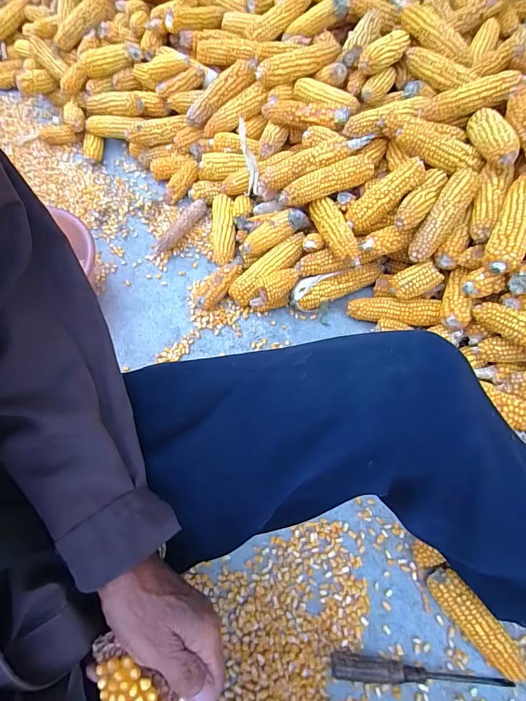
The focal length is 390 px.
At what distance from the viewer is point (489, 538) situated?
0.371 metres

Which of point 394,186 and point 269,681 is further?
point 394,186

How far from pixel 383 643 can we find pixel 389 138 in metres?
0.847

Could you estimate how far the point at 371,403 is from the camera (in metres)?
0.280

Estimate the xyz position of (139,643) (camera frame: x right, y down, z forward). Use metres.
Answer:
(-0.074, 0.177, 0.229)

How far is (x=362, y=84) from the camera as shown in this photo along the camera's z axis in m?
0.808

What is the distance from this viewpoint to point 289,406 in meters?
0.286

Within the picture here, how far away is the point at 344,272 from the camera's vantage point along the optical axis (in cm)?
73.6

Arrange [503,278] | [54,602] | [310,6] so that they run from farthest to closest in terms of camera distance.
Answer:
1. [310,6]
2. [503,278]
3. [54,602]

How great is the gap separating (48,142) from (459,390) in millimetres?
1132

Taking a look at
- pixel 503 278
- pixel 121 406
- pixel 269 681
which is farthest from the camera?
pixel 503 278

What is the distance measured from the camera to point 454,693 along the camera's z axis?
0.491m

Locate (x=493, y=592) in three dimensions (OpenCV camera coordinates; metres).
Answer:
(0.276, 0.290, 0.467)

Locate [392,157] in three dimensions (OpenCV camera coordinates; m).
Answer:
(0.252, -0.377, 0.772)

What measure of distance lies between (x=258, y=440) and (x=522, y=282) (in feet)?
1.727

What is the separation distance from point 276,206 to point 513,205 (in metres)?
0.405

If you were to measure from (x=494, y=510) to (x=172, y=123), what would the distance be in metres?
0.947

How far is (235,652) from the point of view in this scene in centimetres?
51.4

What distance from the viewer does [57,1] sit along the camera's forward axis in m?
1.017

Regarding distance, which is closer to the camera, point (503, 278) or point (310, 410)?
point (310, 410)

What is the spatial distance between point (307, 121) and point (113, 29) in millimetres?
568

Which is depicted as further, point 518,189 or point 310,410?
point 518,189

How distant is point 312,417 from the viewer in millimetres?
285
